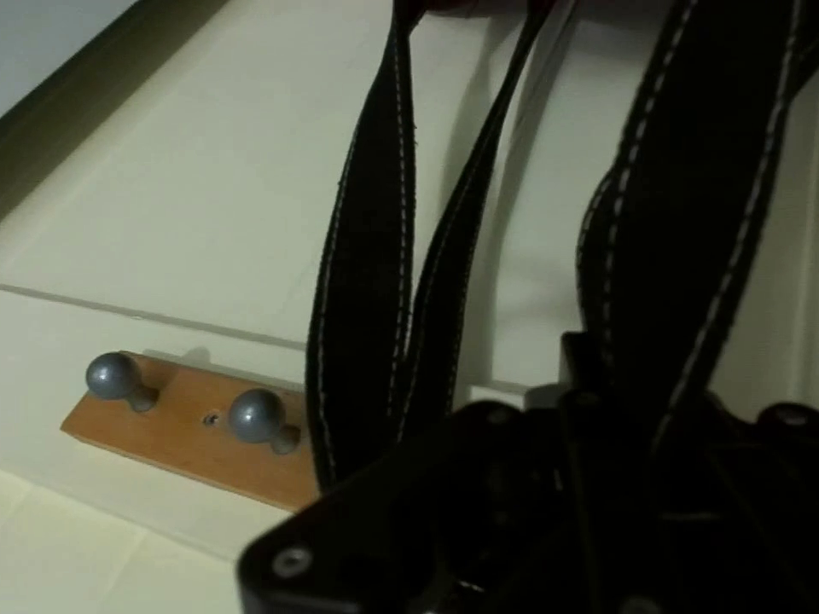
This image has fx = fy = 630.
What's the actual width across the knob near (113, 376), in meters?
0.017 meters wide.

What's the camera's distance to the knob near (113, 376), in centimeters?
About 24.8 centimeters.

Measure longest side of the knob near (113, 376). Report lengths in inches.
It's about 1.2 inches long.

